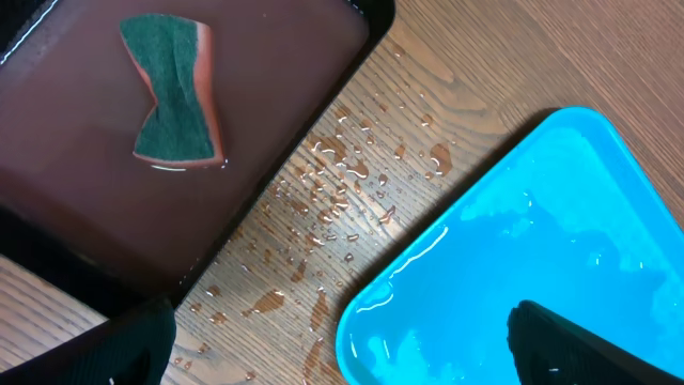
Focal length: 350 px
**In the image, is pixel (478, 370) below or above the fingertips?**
below

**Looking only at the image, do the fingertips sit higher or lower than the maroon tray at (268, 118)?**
lower

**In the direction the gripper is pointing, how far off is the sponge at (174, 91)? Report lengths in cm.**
15 centimetres

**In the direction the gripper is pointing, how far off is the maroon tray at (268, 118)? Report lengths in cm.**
18 centimetres

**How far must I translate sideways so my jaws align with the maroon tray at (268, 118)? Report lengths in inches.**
left by 2 inches

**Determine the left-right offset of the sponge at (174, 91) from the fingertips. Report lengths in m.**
left by 0.10 metres

